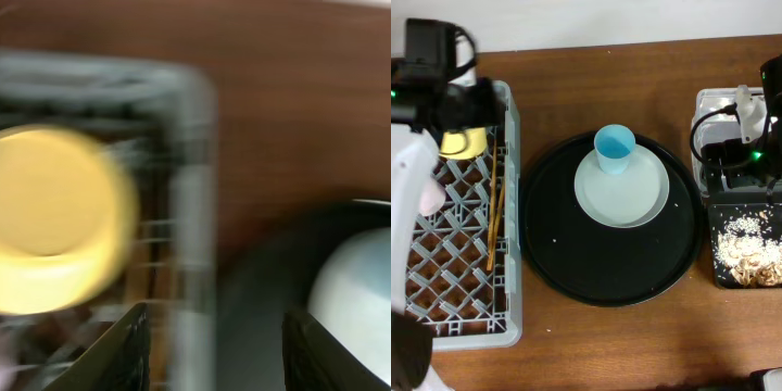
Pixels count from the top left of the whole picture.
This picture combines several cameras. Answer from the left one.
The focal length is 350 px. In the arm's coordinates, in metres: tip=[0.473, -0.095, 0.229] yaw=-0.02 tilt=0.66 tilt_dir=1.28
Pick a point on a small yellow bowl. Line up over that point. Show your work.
Small yellow bowl: pixel (28, 217)
Going straight down, the gripper lands at: (167, 278)
Error right in the image ≈ -0.084 m
Error up in the image ≈ 0.038 m
Image right, in the arm's axes = (cos(yaw), sin(yaw)) = (cos(-0.02), sin(-0.02)) = (1.000, -0.020)
Image up, in the arm's axes = (-sin(yaw), cos(yaw)) = (0.020, 1.000)
Move = error right × image right + error up × image up = -0.084 × (1.000, -0.020) + 0.038 × (0.020, 1.000) = (-0.083, 0.040) m
New position = tip + move = (0.473, -0.095) + (-0.083, 0.040) = (0.390, -0.055) m
Distance to move = √((-0.083)² + 0.040²) = 0.092 m
Already lined up (within 0.02 m)? 0.092 ≥ 0.02, so no
